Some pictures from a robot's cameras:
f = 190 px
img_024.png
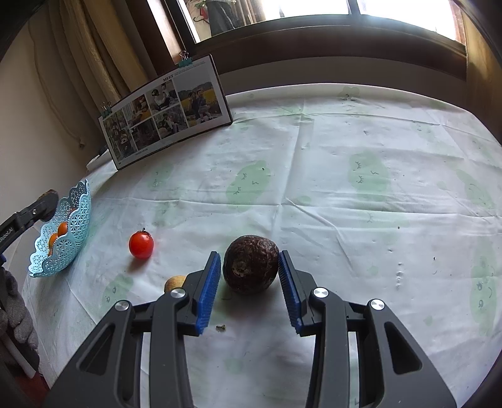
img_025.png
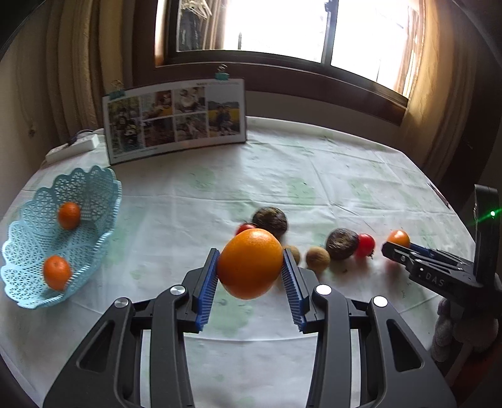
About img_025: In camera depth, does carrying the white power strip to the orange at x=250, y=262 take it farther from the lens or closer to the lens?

closer

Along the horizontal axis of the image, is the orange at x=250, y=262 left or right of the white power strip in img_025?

right

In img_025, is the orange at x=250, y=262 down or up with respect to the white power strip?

down

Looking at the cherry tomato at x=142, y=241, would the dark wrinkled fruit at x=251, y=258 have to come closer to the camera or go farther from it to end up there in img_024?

farther

